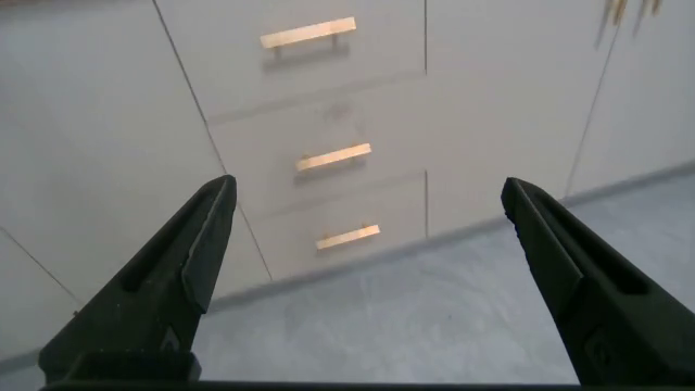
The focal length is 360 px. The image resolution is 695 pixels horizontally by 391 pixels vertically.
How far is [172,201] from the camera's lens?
0.634 metres

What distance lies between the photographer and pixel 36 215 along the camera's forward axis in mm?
587

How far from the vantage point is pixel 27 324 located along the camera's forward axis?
740 millimetres

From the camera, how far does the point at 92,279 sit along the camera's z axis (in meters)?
0.713

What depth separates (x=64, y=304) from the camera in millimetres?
733

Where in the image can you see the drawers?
(325, 158)

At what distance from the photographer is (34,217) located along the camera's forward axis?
589 millimetres

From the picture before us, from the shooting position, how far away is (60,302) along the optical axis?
2.380 feet

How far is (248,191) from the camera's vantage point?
70.0 centimetres
